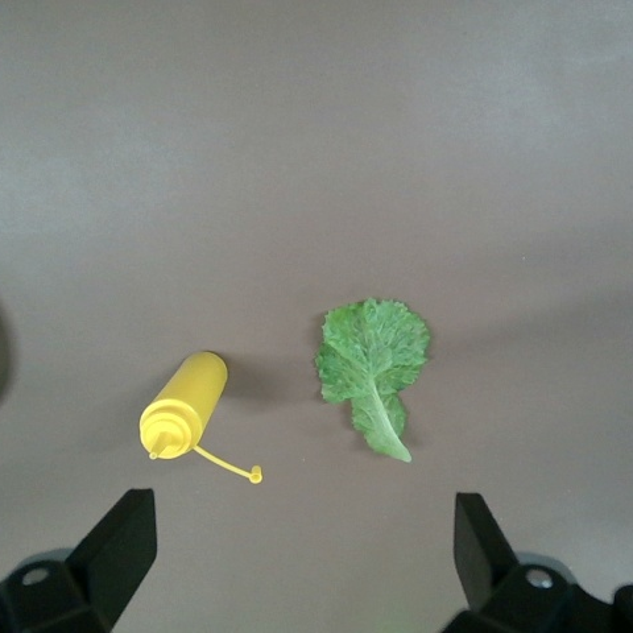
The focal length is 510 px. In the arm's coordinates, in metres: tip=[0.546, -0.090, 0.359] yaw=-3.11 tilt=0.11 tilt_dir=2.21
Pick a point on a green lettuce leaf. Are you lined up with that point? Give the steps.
Green lettuce leaf: at (375, 356)
Where the gripper would land: (307, 306)
Error right in the image ~ 0.066 m
Error up in the image ~ -0.050 m
Image right, in the arm's axes = (cos(yaw), sin(yaw)) = (cos(-3.11), sin(-3.11)) = (-1.000, -0.032)
Image up, in the arm's axes = (-sin(yaw), cos(yaw)) = (0.032, -1.000)
Move = error right * image right + error up * image up = 0.066 * (-1.000, -0.032) + (-0.050) * (0.032, -1.000) = (-0.068, 0.048) m
Target = tip + move = (0.546, -0.090) + (-0.068, 0.048) = (0.478, -0.042) m
Distance to move = sqrt((-0.068)**2 + 0.048**2) = 0.083 m
Lined up (within 0.02 m)? 0.083 >= 0.02, so no
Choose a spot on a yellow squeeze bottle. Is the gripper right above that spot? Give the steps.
Yellow squeeze bottle: at (183, 404)
Where the gripper would land: (307, 306)
Error right in the image ~ -0.097 m
Error up in the image ~ -0.050 m
Image right, in the arm's axes = (cos(yaw), sin(yaw)) = (cos(-3.11), sin(-3.11)) = (-1.000, -0.032)
Image up, in the arm's axes = (-sin(yaw), cos(yaw)) = (0.032, -1.000)
Move = error right * image right + error up * image up = -0.097 * (-1.000, -0.032) + (-0.050) * (0.032, -1.000) = (0.095, 0.053) m
Target = tip + move = (0.546, -0.090) + (0.095, 0.053) = (0.641, -0.037) m
Distance to move = sqrt(0.095**2 + 0.053**2) = 0.109 m
Lined up (within 0.02 m)? 0.109 >= 0.02, so no
